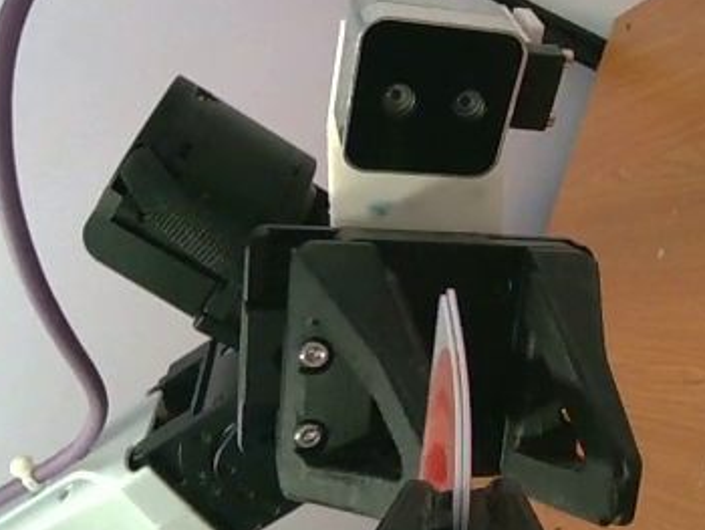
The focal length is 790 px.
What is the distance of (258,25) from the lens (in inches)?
32.80

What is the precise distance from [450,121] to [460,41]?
0.02 metres

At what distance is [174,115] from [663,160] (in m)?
0.48

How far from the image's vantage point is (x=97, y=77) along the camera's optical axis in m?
0.80

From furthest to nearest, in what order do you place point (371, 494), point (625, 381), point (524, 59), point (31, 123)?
point (31, 123) → point (625, 381) → point (524, 59) → point (371, 494)

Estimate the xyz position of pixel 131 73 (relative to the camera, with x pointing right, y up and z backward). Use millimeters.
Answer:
(-215, 189, -805)

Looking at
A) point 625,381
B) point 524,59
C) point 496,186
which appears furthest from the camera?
point 625,381

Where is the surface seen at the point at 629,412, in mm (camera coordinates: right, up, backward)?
(201, -107, -555)

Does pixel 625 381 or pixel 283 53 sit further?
pixel 283 53

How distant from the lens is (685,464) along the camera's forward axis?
0.48m

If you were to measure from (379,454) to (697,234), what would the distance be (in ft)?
1.42

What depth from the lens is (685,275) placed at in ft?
1.79

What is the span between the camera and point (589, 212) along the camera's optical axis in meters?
0.73

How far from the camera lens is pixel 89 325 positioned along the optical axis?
787mm

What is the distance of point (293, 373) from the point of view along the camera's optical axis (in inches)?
7.64

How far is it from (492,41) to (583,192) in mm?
601

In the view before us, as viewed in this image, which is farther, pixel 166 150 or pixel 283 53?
pixel 283 53

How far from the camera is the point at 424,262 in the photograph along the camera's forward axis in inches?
7.99

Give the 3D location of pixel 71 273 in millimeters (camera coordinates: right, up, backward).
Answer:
(-263, -7, -785)

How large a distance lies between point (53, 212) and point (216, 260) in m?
0.56

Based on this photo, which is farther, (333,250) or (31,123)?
(31,123)

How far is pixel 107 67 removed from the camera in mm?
801

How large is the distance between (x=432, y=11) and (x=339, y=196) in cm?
5.7
